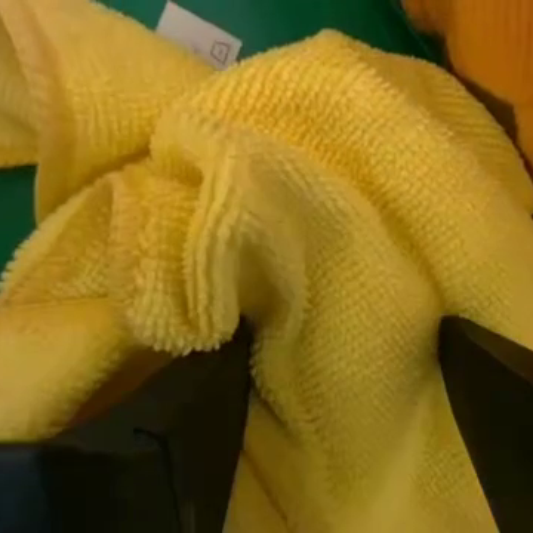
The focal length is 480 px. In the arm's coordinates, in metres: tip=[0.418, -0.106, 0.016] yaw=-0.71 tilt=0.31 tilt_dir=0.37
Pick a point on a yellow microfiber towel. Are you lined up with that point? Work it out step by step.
Yellow microfiber towel: pixel (314, 193)
Going straight down, the gripper lands at: (348, 350)
Offset right in the image ≈ -0.011 m
Offset up in the image ≈ 0.034 m
Image right, in the arm's axes = (cos(yaw), sin(yaw)) = (cos(-0.71), sin(-0.71)) = (0.758, -0.652)
Image up, in the arm's axes = (-sin(yaw), cos(yaw)) = (0.652, 0.758)
Move = offset right × image right + offset up × image up = -0.011 × (0.758, -0.652) + 0.034 × (0.652, 0.758) = (0.014, 0.033) m
New position = tip + move = (0.418, -0.106) + (0.014, 0.033) = (0.432, -0.073) m
Length of the move = √(0.014² + 0.033²) = 0.036 m
Lined up (within 0.02 m)? 0.036 ≥ 0.02, so no
